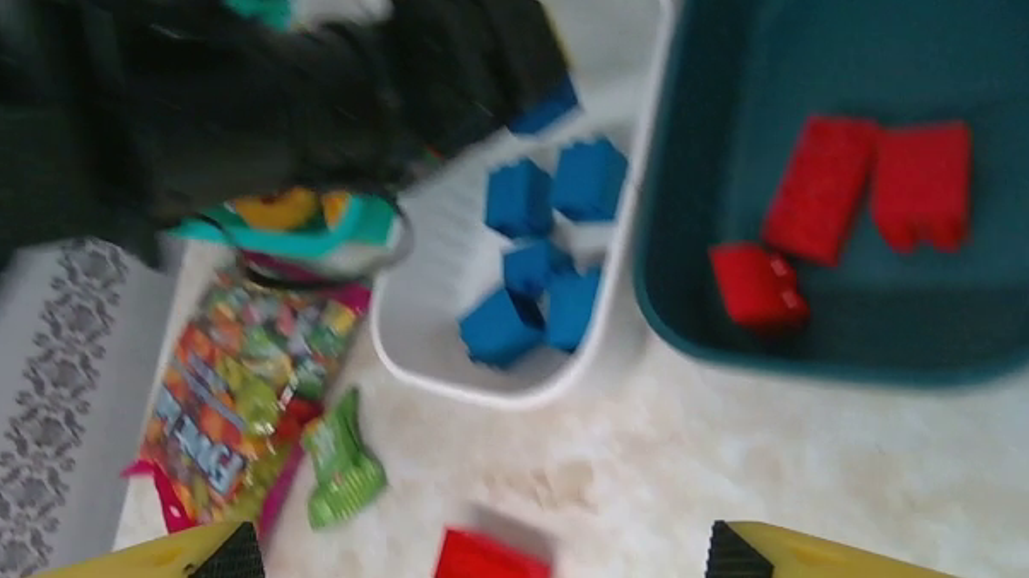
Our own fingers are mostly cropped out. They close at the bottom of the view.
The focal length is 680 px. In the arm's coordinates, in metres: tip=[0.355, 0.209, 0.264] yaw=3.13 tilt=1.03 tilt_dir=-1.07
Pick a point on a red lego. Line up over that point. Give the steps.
Red lego: at (923, 161)
Spot straight below the gripper: (870, 569)
Error right in the picture ≈ 0.058 m
Error up in the picture ≈ 0.153 m
Picture right, in the arm's axes = (cos(yaw), sin(yaw)) = (cos(3.13), sin(3.13)) = (-1.000, 0.012)
Picture up, in the arm's axes = (-sin(yaw), cos(yaw)) = (-0.012, -1.000)
Move = error right × picture right + error up × picture up = 0.058 × (-1.000, 0.012) + 0.153 × (-0.012, -1.000) = (-0.060, -0.152) m
New position = tip + move = (0.355, 0.209) + (-0.060, -0.152) = (0.295, 0.057) m
Length of the move = √((-0.060)² + (-0.152)²) = 0.163 m
Already lined up (within 0.02 m)? 0.163 ≥ 0.02, so no
